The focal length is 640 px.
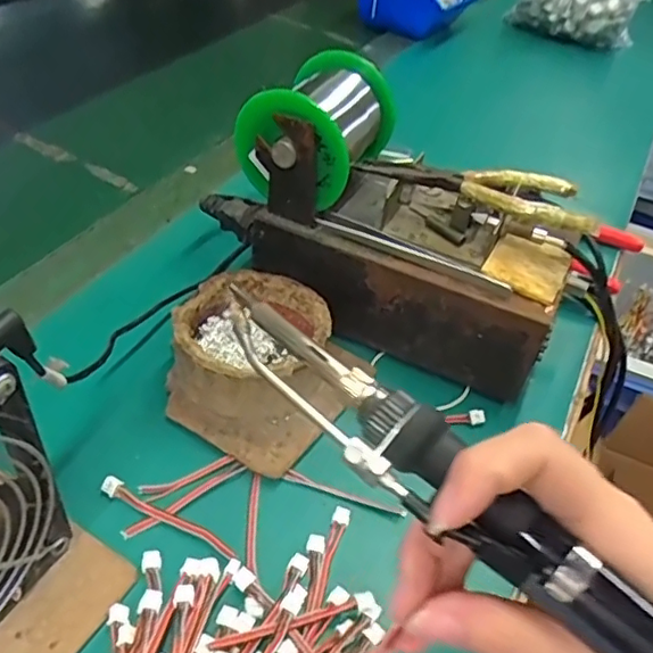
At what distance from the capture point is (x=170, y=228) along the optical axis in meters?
0.47

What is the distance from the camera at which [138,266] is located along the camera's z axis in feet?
1.47

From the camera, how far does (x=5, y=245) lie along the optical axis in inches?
18.86

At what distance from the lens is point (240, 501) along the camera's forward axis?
31.7cm

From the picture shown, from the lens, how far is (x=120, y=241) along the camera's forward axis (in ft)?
1.49

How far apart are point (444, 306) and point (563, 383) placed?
1.068 feet

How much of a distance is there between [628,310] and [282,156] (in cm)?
84.8

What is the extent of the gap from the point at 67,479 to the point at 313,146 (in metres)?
0.21

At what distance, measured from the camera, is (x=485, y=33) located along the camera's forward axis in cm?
81.8

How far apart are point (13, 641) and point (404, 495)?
0.584 ft

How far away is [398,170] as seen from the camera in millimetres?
366

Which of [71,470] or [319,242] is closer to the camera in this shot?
[71,470]

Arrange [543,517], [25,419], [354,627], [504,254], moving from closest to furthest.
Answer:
[543,517], [25,419], [354,627], [504,254]

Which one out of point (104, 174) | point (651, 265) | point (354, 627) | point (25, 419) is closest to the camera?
point (25, 419)

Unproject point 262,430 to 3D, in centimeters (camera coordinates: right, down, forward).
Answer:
(-3.4, 5.5, 33.6)

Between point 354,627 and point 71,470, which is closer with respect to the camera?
point 354,627

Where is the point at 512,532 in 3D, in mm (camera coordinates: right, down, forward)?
(55, 61, 189)

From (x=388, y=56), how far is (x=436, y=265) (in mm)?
634

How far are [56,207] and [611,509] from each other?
456 mm

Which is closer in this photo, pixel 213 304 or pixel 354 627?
pixel 354 627

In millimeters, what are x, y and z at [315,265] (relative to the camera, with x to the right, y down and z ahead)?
(-6, -36, 377)

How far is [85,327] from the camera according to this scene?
41.9cm

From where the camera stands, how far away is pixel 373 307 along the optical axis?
376mm
